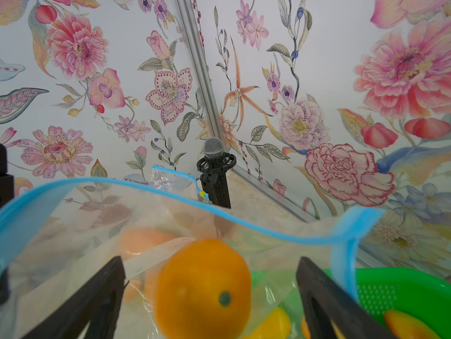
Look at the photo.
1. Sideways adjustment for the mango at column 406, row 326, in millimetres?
265 mm to the right
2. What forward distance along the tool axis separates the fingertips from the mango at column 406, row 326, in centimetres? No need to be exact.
around 8 cm
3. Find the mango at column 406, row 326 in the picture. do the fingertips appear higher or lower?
higher
